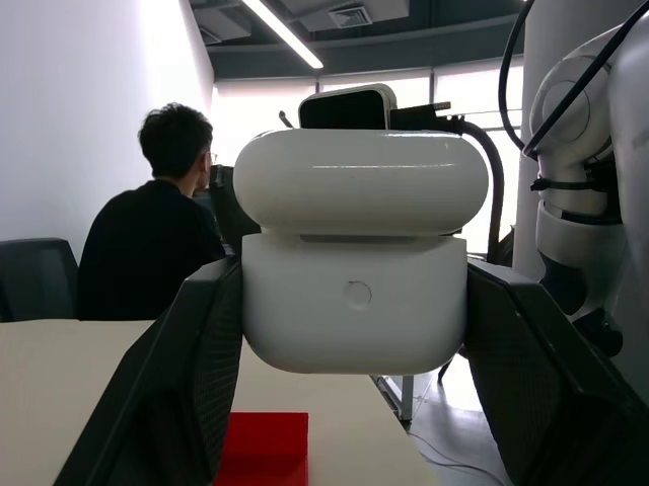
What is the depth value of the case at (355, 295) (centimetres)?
~8.6 cm
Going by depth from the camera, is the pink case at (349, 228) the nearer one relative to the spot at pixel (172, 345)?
no pink case in this image
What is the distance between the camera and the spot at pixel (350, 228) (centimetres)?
~8.3 cm
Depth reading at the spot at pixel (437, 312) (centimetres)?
~8.5 cm
